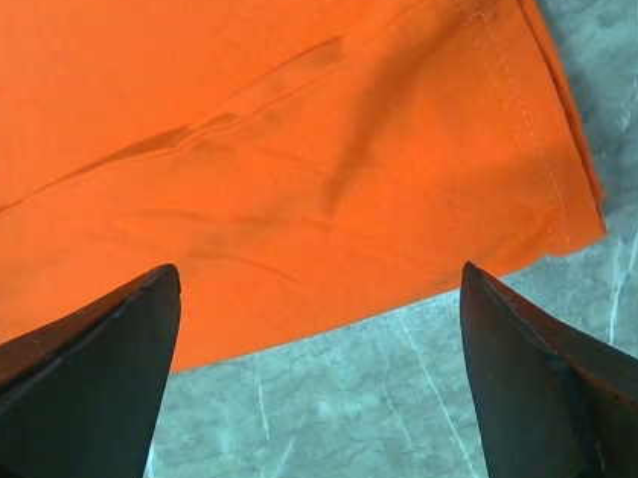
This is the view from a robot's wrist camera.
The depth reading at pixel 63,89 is 29.3cm.
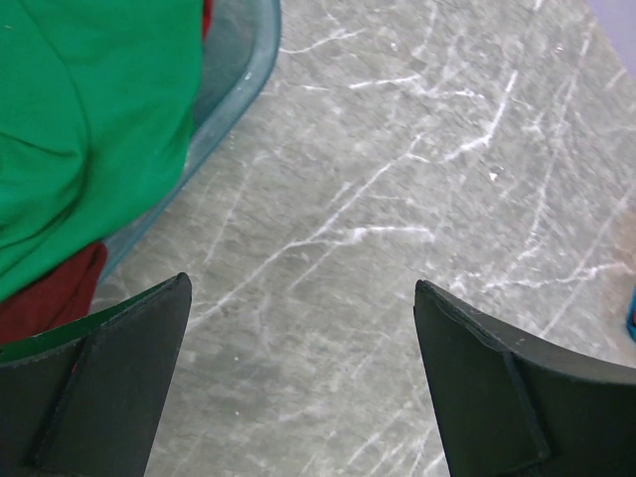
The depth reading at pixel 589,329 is 52.4cm.
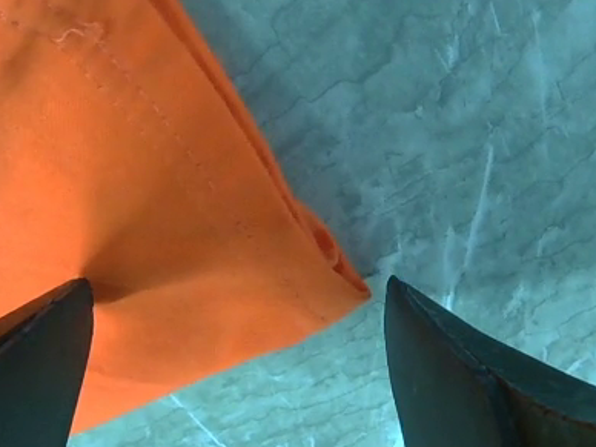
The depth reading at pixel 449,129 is 13.2cm.
